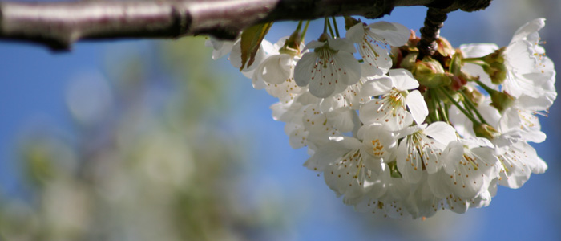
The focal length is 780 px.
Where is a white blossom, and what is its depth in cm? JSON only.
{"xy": [328, 67], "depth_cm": 31.0}
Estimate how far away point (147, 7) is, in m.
0.22
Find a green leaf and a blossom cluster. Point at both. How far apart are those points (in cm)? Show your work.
Green leaf: at (252, 42), depth ~ 29.4 cm
Blossom cluster: at (407, 114), depth ~ 31.1 cm
Gap in the image plane ~ 6.7 cm
Depth gap = 31.1 - 29.4 = 1.7 cm
Straight-line distance = sqrt(gap in the image plane**2 + depth gap**2) = sqrt(6.7**2 + 1.7**2) = 6.9 cm
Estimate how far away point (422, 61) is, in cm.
32.2
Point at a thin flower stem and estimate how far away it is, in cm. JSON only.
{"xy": [459, 107], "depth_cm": 33.7}
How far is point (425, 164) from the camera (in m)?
0.32
